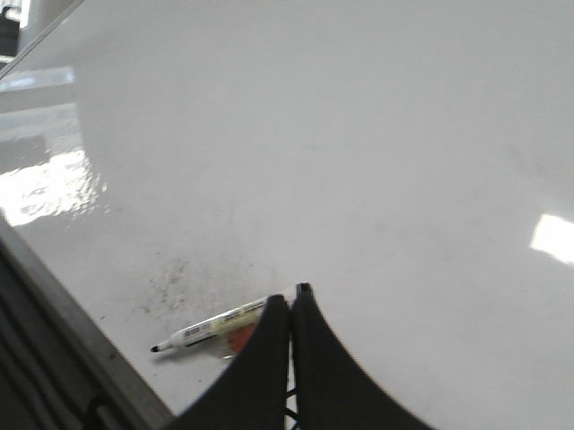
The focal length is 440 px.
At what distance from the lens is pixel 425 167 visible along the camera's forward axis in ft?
1.185

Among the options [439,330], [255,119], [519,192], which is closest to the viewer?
[439,330]

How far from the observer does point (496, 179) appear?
33.3 cm

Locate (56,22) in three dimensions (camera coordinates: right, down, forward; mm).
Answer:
(-421, -330, 799)

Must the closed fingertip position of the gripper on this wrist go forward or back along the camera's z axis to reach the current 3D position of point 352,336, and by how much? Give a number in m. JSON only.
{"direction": "forward", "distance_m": 0.196}

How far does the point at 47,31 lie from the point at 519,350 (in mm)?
875

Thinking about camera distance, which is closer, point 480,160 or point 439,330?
point 439,330

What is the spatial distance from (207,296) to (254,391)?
1.039 feet

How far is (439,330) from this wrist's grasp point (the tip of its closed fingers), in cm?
20.8

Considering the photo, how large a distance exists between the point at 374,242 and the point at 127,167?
0.312 m

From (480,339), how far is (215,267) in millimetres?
218

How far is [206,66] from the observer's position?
1.815 ft

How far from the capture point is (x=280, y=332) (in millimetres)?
90

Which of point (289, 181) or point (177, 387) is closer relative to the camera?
point (177, 387)

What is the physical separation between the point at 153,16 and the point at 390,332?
592 mm

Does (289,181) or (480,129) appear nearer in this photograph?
(480,129)

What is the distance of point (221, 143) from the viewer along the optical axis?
47.0 cm

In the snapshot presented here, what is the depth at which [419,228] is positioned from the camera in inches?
13.23

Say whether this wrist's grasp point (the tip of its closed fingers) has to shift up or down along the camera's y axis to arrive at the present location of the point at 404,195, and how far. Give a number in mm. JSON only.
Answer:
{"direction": "up", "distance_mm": 40}

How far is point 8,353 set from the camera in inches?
24.62

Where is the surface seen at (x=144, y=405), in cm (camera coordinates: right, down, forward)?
(-11.2, 15.4, 34.1)

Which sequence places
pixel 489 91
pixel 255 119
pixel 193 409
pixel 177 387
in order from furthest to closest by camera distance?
pixel 255 119, pixel 489 91, pixel 177 387, pixel 193 409

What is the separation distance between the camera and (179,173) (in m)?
0.471

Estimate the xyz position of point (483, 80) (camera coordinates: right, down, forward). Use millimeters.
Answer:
(167, -108, 381)

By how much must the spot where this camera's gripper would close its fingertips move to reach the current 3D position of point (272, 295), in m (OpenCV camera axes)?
(-0.015, 0.039, 0.230)

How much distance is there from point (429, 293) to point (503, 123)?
0.154m

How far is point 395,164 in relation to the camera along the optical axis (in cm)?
37.4
